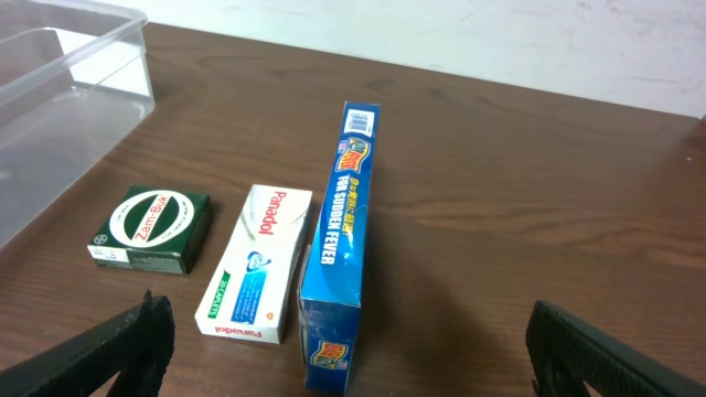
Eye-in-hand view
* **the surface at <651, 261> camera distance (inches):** 13.1
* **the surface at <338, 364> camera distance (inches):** 7.2
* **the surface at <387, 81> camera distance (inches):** 20.9
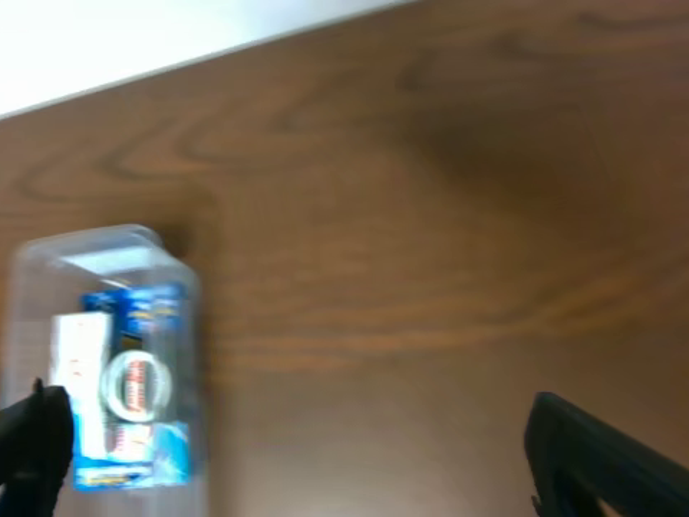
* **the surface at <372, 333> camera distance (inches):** 16.1
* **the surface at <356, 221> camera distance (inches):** 17.1
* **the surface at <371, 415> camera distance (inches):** 15.5
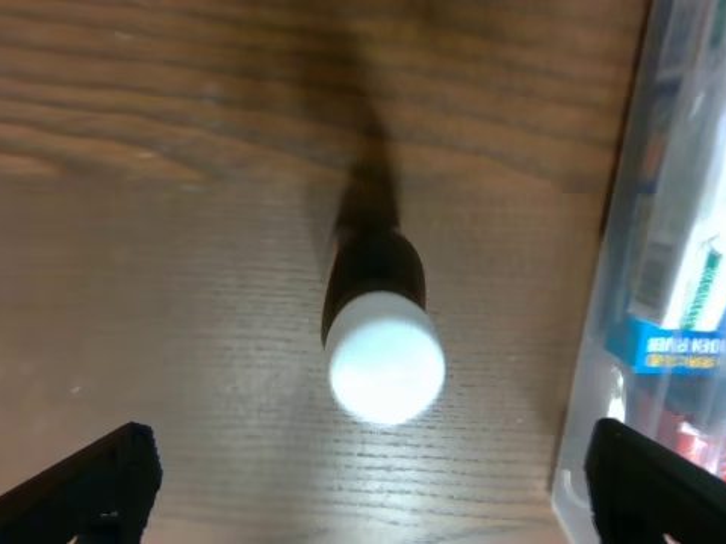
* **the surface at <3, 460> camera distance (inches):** 9.5
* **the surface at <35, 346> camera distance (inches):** 9.0
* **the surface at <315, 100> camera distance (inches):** 8.3
